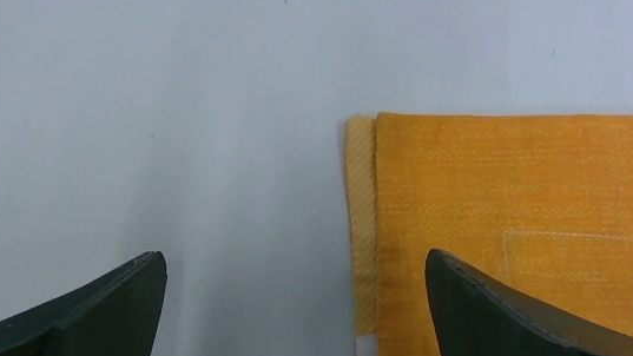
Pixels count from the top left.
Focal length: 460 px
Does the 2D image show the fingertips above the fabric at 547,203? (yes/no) No.
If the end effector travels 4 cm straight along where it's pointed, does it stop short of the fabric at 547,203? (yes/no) No.
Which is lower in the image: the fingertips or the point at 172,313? The point at 172,313.
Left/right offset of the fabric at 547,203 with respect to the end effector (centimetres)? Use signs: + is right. 9.5
